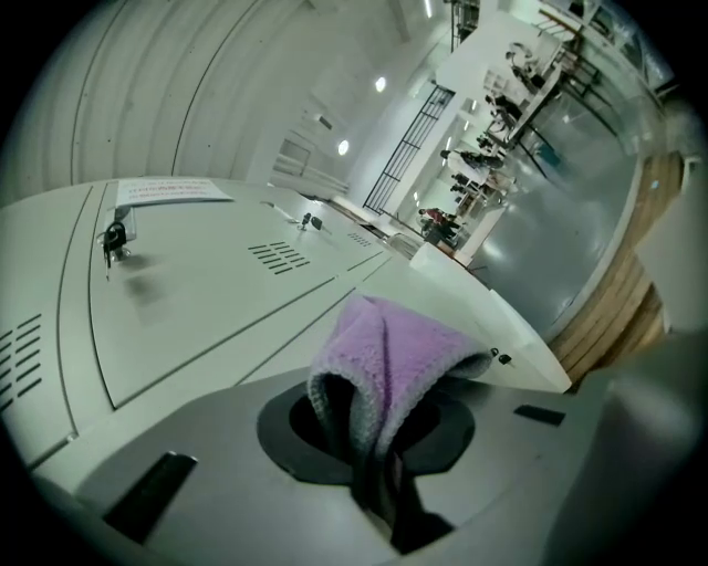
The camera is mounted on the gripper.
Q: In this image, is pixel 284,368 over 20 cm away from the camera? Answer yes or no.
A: no
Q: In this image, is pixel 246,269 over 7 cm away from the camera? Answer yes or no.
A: yes
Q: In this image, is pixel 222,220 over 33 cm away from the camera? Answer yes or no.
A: no
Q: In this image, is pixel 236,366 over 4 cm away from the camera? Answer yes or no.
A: yes
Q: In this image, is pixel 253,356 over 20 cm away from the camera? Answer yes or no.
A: no
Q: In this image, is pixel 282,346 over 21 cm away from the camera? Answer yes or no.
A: no
